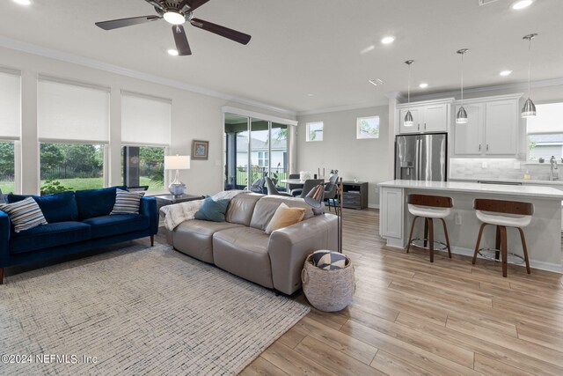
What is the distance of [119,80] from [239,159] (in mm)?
3159

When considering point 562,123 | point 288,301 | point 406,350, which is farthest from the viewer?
point 562,123

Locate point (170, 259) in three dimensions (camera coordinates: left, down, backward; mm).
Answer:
(1435, 919, -3578)

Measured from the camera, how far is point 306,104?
7.51m

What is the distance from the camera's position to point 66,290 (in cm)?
270

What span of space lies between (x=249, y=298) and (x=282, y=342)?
699mm

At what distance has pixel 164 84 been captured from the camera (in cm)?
521

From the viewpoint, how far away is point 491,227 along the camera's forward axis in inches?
143

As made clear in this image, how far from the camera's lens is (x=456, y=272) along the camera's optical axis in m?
3.19

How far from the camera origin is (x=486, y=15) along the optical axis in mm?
2898

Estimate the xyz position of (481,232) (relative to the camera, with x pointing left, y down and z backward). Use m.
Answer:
(-2.38, 0.52, -3.29)

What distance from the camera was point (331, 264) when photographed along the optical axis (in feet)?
7.80

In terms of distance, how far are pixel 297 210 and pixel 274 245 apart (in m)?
0.62

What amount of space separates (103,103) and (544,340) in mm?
5866

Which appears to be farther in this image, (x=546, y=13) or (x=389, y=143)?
(x=389, y=143)

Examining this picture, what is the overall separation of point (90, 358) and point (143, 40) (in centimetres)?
351

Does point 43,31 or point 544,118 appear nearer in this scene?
point 43,31

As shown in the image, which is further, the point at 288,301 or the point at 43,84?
the point at 43,84

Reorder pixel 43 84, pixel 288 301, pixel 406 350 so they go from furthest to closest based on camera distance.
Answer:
1. pixel 43 84
2. pixel 288 301
3. pixel 406 350

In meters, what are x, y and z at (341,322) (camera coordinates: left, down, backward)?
(-0.48, 1.07, -2.21)

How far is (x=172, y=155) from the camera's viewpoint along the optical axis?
5.36 meters

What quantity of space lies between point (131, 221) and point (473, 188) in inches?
179

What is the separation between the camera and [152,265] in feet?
11.0
